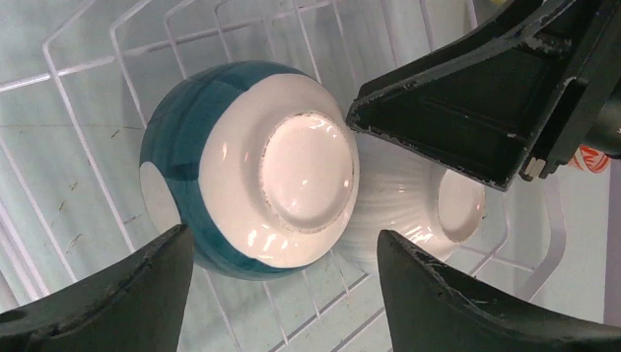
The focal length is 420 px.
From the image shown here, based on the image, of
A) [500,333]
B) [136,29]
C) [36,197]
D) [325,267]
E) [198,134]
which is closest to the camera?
[500,333]

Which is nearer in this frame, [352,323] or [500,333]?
[500,333]

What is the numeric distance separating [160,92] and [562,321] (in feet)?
0.72

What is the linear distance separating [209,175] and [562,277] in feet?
1.90

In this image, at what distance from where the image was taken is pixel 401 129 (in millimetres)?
204

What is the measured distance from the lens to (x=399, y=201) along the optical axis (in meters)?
0.25

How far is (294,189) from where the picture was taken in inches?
6.69

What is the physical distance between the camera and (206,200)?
16.1 centimetres

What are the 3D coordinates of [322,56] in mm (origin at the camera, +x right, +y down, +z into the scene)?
(8, -87, 312)

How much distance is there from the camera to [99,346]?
0.245 ft

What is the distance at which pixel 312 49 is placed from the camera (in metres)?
0.31

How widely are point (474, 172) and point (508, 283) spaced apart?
1.148 ft

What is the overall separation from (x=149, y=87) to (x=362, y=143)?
128 millimetres

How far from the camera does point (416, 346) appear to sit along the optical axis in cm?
10.4

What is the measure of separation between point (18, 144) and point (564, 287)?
0.64 metres

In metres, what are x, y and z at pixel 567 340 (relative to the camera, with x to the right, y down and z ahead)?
(0.030, 0.019, 0.050)

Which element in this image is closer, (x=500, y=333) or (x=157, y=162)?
(x=500, y=333)

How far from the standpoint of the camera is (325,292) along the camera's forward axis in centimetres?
31.6

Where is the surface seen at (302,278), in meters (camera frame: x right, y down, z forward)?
(-0.006, 0.074, 0.302)

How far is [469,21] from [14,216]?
1.370ft

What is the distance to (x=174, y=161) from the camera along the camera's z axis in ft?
0.54

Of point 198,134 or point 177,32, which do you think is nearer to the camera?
point 198,134

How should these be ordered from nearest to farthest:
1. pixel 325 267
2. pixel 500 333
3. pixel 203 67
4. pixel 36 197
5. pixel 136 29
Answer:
pixel 500 333 < pixel 36 197 < pixel 136 29 < pixel 203 67 < pixel 325 267
